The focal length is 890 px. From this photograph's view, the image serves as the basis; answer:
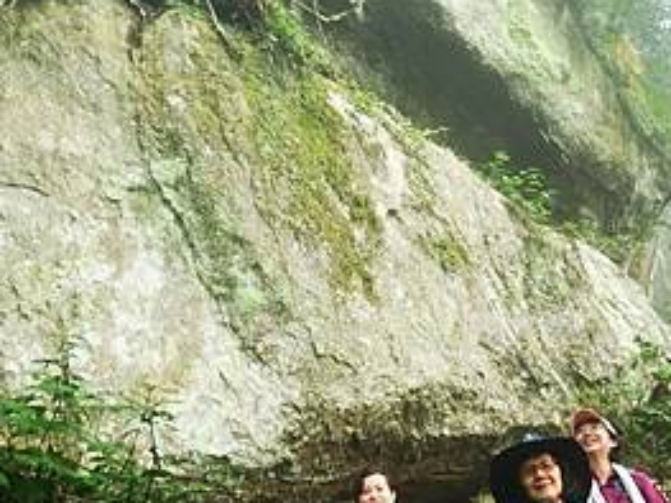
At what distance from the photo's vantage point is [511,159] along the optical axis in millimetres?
12247

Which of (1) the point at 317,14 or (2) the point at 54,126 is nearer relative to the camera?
(2) the point at 54,126

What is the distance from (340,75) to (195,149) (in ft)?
9.19

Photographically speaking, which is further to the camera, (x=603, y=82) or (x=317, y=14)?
(x=603, y=82)

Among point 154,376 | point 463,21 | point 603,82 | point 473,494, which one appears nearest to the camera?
point 154,376

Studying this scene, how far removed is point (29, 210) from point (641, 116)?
10.4m

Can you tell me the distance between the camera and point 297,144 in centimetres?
803

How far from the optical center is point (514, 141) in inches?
481

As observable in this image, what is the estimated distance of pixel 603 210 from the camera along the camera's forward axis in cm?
1286

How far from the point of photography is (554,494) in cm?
503

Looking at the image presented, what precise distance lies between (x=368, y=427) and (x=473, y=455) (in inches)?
49.1

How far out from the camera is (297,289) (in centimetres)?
701

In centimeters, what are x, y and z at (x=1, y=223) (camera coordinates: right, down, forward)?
(-235, -20, 601)

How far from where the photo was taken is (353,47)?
11.2m

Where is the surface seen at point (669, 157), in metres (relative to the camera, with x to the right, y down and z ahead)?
(4.98, -1.41, 14.08)

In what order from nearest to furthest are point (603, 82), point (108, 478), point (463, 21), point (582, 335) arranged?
point (108, 478), point (582, 335), point (463, 21), point (603, 82)

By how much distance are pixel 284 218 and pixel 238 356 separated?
57.1 inches

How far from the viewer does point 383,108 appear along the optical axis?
958cm

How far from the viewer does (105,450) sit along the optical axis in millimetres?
4598

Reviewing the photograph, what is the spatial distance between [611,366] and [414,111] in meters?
4.21

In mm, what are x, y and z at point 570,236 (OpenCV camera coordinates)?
(2730, -170, 10852)

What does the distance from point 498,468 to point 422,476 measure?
6.65ft

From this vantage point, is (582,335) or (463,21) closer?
(582,335)
